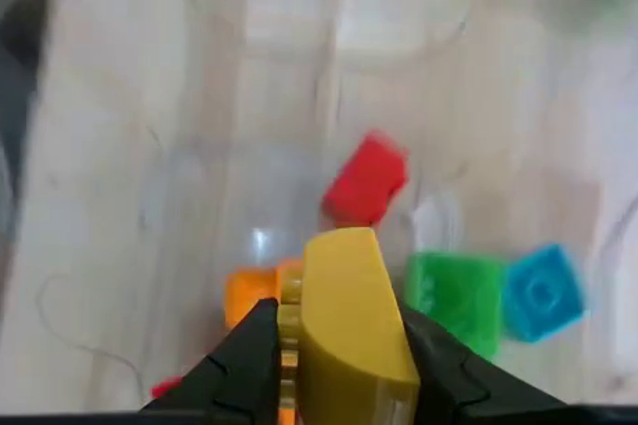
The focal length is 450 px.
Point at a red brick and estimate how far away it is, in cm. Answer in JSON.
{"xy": [364, 180], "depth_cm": 17.5}
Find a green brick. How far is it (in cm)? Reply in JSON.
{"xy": [453, 299], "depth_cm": 16.3}
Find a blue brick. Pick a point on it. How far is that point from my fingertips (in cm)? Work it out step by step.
Where the fingertips would meet: pixel (333, 321), depth: about 10.9 cm
Blue brick: pixel (541, 290), depth: about 18.4 cm
Ahead = object depth - fingertip depth = 18.4 - 10.9 = 7.5 cm
Right of the fingertips: about 9.3 cm
Down from the fingertips: about 0.0 cm
Total distance = sqrt(ahead^2 + right^2 + down^2) = sqrt(7.5^2 + 9.3^2 + 0.0^2) = 11.9 cm
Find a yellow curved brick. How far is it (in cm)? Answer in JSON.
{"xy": [350, 339], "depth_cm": 8.2}
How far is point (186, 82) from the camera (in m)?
0.216
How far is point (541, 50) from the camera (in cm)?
21.8
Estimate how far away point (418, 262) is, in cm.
16.5
